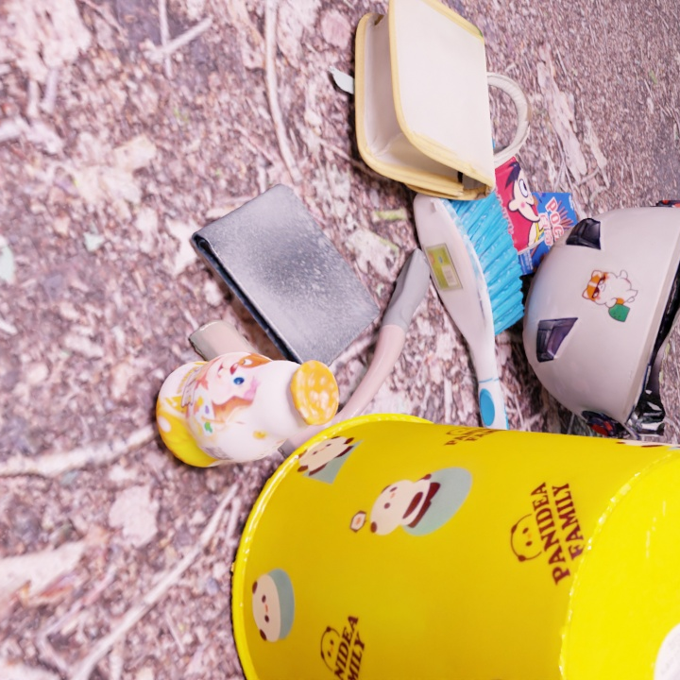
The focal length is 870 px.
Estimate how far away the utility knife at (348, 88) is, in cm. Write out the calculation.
Edge pixels: (328, 72), (492, 148)
Actual span across the line of sight ≈ 16.2 cm
Span in pixels = √((492 - 328)² + (148 - 72)²) = 181 px
Distance from the camera = focal length × actual span / span in pixels = 870 × 16.2 / 181 = 77.9 cm
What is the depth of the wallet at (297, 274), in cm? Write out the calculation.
Edge pixels: (233, 210), (347, 349)
Actual span across the line of sight ≈ 12.1 cm
Span in pixels = √((347 - 233)² + (349 - 210)²) = 180 px
Distance from the camera = focal length × actual span / span in pixels = 870 × 12.1 / 180 = 58.5 cm
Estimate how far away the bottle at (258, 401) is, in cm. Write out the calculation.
Edge pixels: (156, 425), (336, 382)
Actual span across the line of sight ≈ 10.5 cm
Span in pixels = √((336 - 156)² + (425 - 382)²) = 185 px
Distance from the camera = focal length × actual span / span in pixels = 870 × 10.5 / 185 = 49.4 cm
